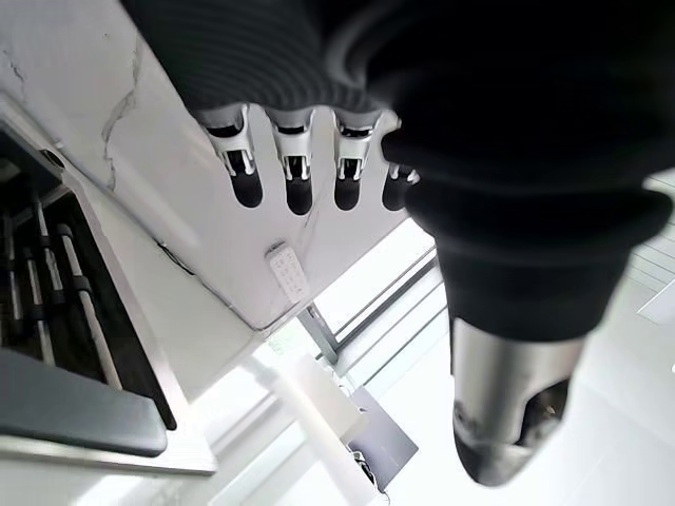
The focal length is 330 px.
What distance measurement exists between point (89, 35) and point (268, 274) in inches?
22.26

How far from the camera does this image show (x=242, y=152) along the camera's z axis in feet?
0.453

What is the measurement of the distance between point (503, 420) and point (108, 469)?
0.520 ft

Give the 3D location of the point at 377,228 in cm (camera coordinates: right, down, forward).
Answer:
(11.5, -14.0, 107.8)

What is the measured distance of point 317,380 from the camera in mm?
1065

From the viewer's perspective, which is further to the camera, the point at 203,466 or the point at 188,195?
the point at 188,195

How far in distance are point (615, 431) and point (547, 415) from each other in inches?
104.16

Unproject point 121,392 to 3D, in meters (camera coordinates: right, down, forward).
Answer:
(-0.112, 0.062, 0.168)

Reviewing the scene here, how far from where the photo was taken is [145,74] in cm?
47.8

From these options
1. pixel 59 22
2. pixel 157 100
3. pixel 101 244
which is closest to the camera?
pixel 101 244

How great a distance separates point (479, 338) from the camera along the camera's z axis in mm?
65

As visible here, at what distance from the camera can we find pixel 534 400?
6.7 centimetres

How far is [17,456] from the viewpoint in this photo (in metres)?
0.107

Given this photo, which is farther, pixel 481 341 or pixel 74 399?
pixel 74 399

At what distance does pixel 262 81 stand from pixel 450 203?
1.88 inches

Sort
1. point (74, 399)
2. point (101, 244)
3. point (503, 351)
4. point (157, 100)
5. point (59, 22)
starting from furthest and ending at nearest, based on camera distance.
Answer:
point (157, 100), point (59, 22), point (101, 244), point (74, 399), point (503, 351)

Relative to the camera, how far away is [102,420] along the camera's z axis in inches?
5.72

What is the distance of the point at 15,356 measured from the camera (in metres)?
0.123

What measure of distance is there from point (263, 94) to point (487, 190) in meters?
0.054

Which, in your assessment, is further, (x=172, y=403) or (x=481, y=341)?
(x=172, y=403)

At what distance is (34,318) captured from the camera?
21.9 cm

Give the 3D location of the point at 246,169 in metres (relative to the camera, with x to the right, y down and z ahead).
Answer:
(-0.043, -0.046, 0.148)

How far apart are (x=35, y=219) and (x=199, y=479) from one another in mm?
275
